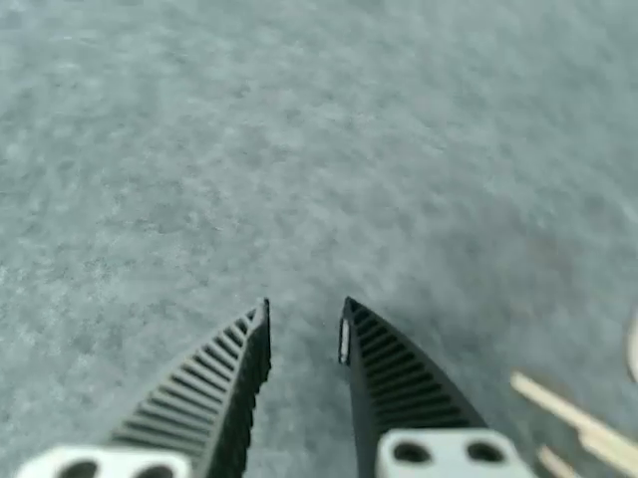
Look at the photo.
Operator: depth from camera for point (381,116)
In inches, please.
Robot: Roughly 6.6 inches from the viewpoint.
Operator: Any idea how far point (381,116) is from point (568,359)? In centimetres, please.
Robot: About 10.9 centimetres.
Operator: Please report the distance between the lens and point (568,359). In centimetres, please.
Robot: Its depth is about 15.9 centimetres.
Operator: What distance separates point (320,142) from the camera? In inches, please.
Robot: 6.5 inches.
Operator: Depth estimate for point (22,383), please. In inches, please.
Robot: 5.9 inches.
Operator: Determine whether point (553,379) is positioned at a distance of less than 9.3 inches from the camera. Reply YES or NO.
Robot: YES
